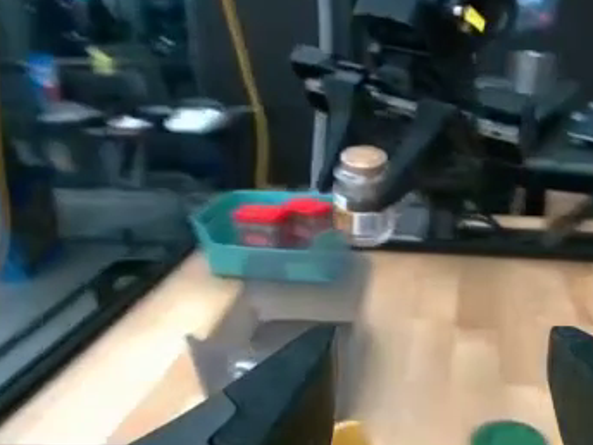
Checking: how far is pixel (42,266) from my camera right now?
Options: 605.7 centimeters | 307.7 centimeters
307.7 centimeters
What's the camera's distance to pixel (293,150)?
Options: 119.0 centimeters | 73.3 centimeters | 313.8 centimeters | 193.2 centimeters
313.8 centimeters
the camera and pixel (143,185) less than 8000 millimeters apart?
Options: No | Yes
Yes
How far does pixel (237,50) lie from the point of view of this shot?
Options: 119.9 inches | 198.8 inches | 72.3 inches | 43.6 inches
119.9 inches
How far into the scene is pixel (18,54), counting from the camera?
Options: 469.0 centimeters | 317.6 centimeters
317.6 centimeters
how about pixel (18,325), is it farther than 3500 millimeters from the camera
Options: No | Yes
No
